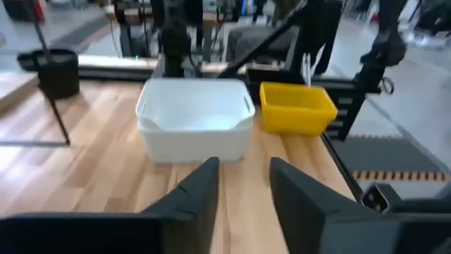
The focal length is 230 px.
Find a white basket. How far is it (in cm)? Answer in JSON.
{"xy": [194, 112], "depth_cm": 50.9}
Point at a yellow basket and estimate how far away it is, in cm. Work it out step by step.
Location: (299, 111)
Edge pixels: (262, 106), (337, 112)
Size in the image = √((337 - 262)² + (112 - 106)²) = 75 px
Physical size ≈ 15.7 cm
Distance from the camera = focal length × physical size / size in the image = 230 × 15.7 / 75 = 48.1 cm
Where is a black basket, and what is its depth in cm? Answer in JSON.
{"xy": [58, 70], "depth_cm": 52.5}
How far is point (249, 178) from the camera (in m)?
0.412
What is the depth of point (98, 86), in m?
0.636
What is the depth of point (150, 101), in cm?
44.8
